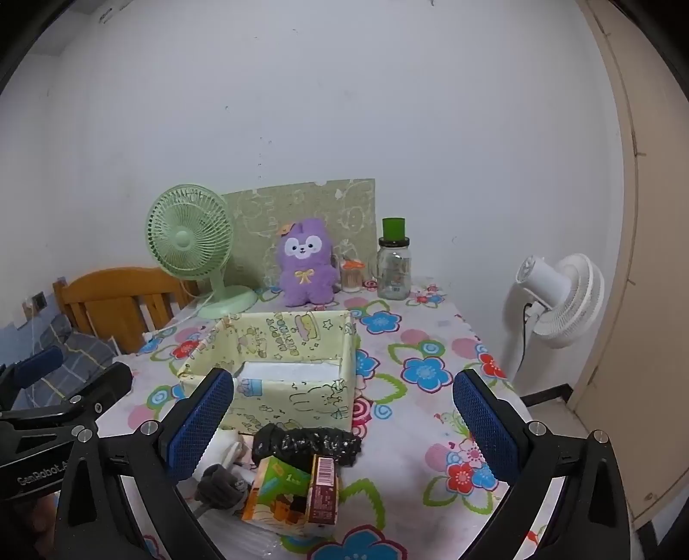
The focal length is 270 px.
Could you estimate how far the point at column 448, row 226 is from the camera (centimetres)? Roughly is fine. 68
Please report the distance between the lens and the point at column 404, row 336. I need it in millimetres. 473
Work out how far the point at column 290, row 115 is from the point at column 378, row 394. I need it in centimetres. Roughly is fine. 67
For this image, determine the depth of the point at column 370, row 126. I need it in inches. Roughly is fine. 23
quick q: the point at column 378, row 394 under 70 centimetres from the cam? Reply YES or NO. YES
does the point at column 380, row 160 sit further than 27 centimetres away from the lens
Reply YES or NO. YES
